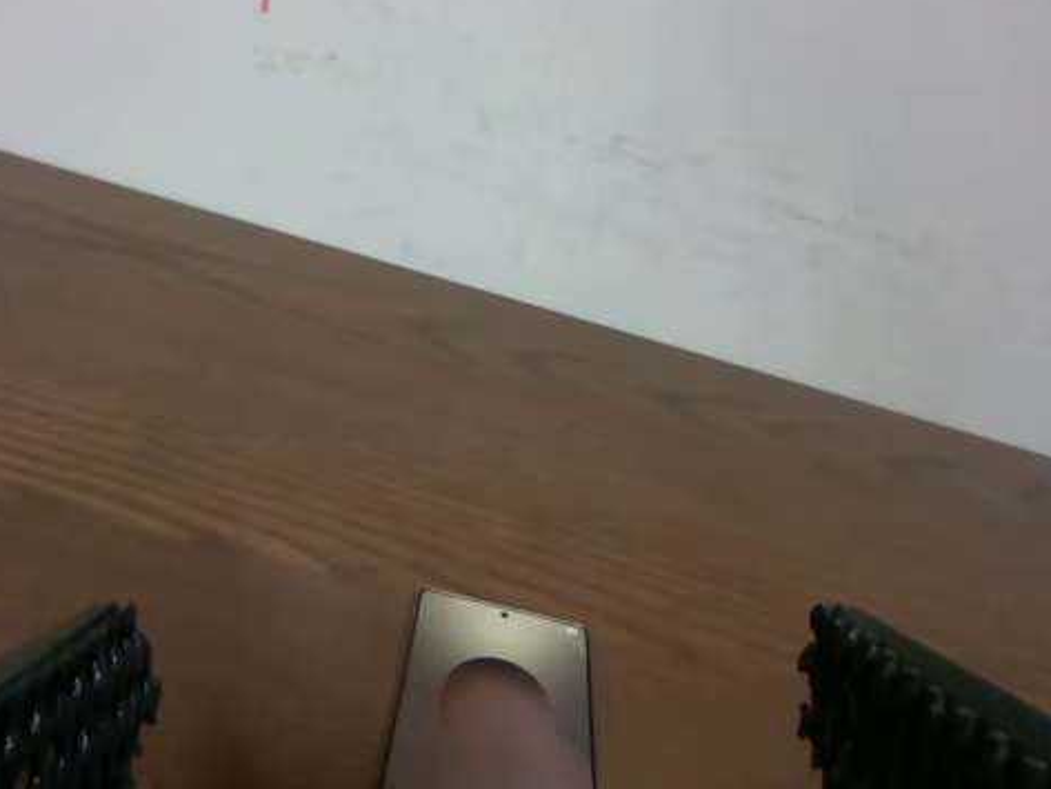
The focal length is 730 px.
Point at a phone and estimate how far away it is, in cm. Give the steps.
Position in the image: (492, 732)
Endpoints: (403, 690), (589, 690)
Size in pixels = 589 - 403 = 186 px
Actual size ≈ 7.6 cm
Distance from the camera = focal length × actual size / size in pixels = 730 × 7.6 / 186 = 29.8 cm
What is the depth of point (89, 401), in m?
0.359
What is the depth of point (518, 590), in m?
0.339
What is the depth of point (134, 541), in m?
0.298
